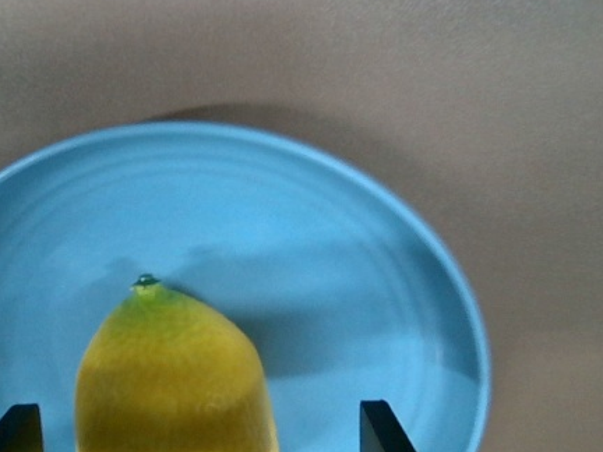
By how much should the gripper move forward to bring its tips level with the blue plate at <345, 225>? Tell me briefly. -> 1.4 centimetres more.
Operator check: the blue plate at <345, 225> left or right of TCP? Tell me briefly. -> I'm going with right.
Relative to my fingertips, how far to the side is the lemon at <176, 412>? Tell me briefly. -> 0.6 centimetres left, approximately.
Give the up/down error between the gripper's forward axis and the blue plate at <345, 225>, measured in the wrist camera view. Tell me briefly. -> Approximately 5.4 centimetres up.
